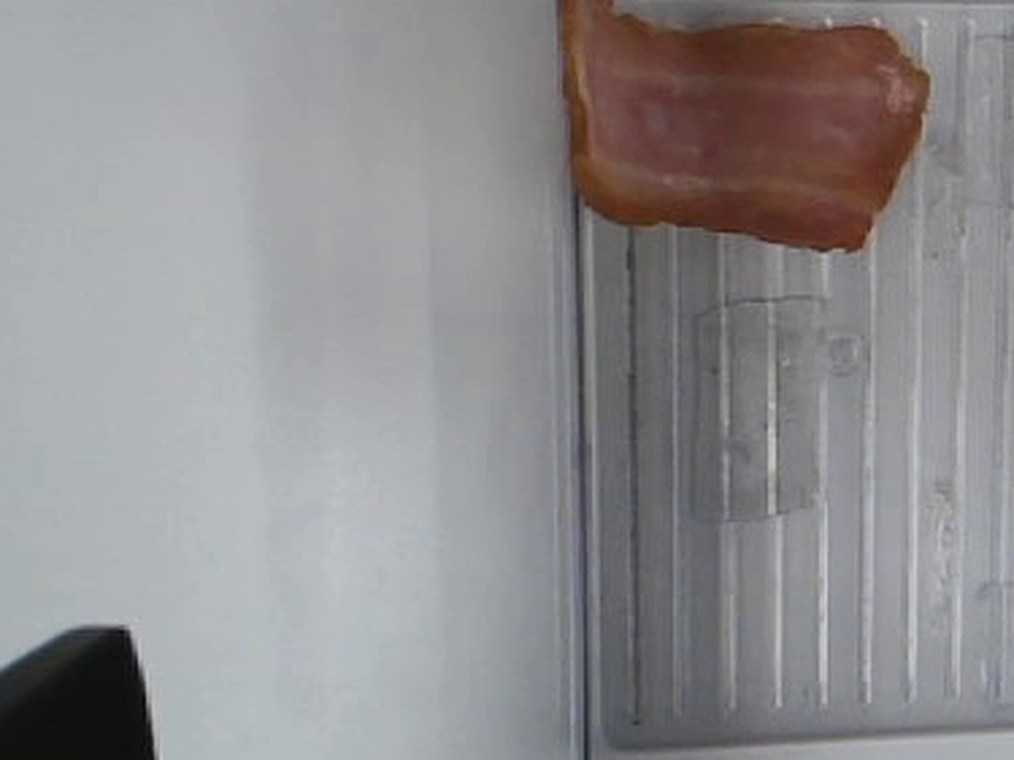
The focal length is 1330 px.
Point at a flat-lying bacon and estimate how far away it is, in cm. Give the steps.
Pixel: (769, 131)
Edge pixels: (685, 223), (743, 26)
Apparent size = sqrt((743 - 685)^2 + (223 - 26)^2) = 205 px
Actual size ≈ 4.5 cm
Depth = focal length * actual size / apparent size = 1330 * 4.5 / 205 = 29.2 cm
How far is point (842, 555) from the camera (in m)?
0.317
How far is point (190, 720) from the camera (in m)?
0.299
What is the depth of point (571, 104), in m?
0.244
